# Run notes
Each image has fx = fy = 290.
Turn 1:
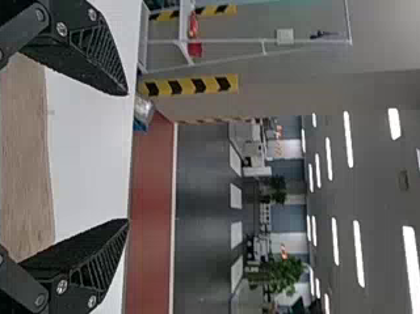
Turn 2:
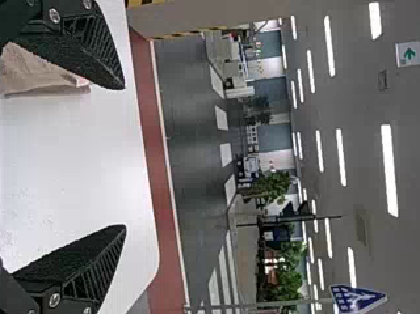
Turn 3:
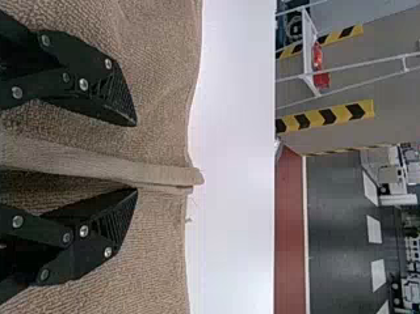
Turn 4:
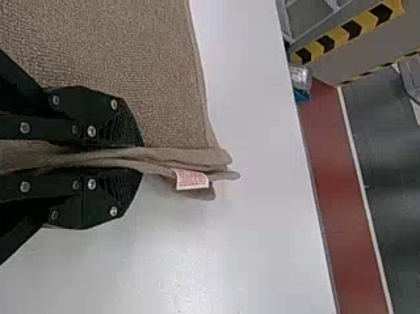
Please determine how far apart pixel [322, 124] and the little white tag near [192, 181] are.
2.4 m.
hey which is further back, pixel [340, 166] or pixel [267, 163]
Pixel [340, 166].
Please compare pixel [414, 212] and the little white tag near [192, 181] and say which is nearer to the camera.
The little white tag near [192, 181].
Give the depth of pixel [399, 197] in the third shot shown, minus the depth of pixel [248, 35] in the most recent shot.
7.0 m.
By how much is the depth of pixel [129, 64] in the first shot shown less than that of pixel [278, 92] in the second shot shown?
8.3 m.
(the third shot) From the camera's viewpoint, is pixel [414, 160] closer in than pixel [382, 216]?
No.
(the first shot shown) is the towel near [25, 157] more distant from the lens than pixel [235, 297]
No.
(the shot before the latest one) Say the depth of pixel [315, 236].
3.0 m.
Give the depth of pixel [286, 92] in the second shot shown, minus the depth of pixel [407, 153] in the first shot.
5.4 m.
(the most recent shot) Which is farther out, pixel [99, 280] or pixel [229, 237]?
Pixel [229, 237].
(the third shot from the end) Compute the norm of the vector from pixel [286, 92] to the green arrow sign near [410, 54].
6.3 m.
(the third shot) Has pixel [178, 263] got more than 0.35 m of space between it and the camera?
No.
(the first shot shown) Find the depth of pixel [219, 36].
2.2 m.
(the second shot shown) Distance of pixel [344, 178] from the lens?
5.9 m.
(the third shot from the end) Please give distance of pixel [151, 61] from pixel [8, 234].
3.0 m.
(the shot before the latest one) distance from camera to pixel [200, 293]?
0.3 m.
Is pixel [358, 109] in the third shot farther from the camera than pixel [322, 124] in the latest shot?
No.
